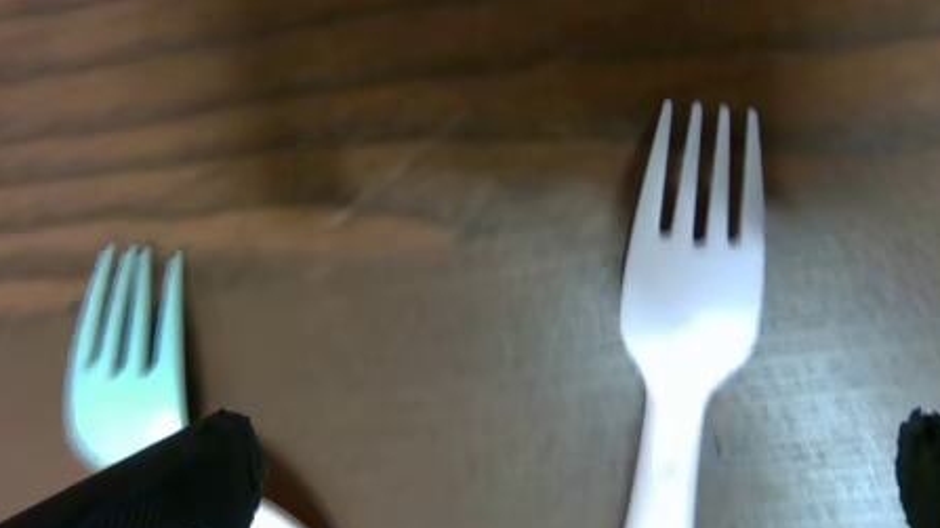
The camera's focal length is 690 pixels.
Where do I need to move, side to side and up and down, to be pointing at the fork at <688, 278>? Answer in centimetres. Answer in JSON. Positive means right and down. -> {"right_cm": 2.2, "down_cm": -0.7}
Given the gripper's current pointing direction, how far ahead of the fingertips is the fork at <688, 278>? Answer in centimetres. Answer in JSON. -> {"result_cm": 3.4}
